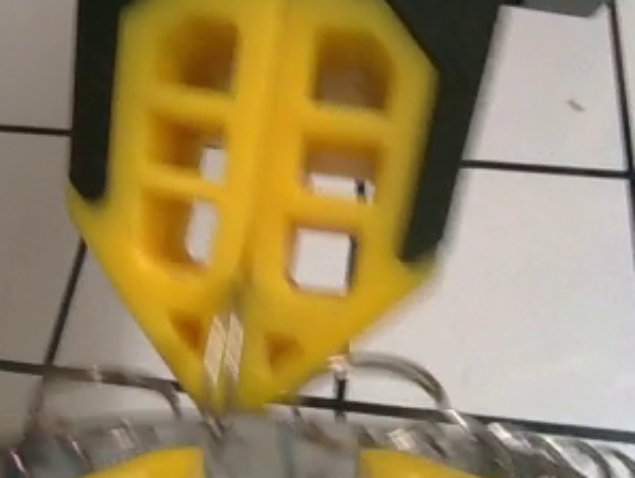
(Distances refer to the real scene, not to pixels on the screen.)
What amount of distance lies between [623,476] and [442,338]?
68 millimetres

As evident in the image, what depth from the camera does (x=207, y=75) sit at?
0.382ft

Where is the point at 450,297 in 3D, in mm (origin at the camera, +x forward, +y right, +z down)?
(297, 46, 20)

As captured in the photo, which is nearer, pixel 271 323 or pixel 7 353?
pixel 271 323

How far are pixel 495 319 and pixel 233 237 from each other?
0.20m

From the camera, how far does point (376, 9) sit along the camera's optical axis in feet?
0.33

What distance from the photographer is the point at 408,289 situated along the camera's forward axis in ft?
0.36

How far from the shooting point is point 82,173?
0.11 m

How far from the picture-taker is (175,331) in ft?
0.38

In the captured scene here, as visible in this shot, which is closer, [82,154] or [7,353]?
[82,154]

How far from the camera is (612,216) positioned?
31.1cm

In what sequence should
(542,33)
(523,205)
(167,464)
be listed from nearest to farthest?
(167,464) → (523,205) → (542,33)

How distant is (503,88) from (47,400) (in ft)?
0.69

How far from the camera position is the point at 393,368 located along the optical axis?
0.28 meters

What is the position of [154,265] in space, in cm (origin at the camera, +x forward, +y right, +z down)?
(11.3, -2.2, 0.4)

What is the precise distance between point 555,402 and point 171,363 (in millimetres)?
191

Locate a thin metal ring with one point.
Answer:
[393,365]

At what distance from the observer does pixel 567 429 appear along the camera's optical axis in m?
0.27
